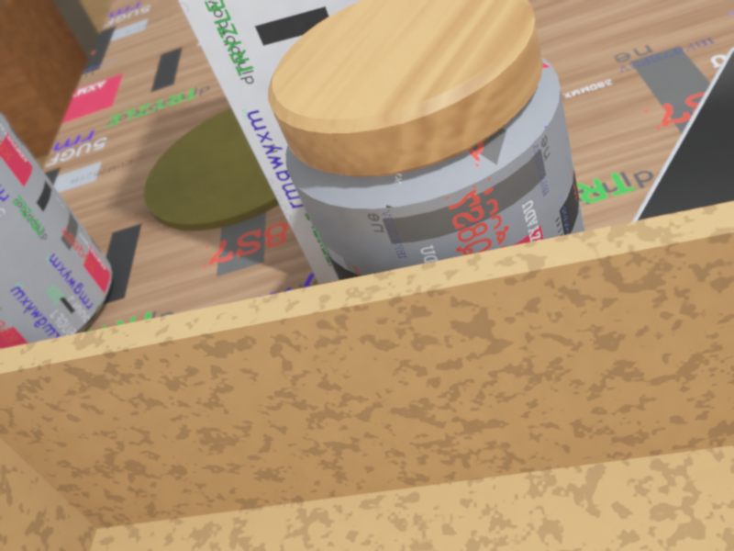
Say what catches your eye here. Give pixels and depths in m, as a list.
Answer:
- jar [425,132]: 0.159 m

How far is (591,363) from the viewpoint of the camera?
0.178 metres

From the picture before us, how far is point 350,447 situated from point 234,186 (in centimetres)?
18.3

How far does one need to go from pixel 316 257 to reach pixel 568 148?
0.120 metres

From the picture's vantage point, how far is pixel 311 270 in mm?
303

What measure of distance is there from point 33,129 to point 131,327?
8.512 feet

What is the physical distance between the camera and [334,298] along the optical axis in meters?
0.172

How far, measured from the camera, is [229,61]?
23.3 cm

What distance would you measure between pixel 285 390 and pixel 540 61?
0.096 metres

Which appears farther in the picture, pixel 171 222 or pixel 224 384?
pixel 171 222

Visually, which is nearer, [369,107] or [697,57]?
[369,107]

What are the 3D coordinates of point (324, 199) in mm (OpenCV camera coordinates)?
(-10, -17, 178)

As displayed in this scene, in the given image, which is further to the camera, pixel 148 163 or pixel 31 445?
pixel 148 163

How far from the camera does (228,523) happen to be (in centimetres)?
22.7

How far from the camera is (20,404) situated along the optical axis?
199 mm

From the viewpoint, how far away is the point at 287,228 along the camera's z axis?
32.8cm

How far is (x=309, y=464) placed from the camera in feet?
0.693

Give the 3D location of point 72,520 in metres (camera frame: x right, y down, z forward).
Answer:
(-0.086, 0.072, 0.231)
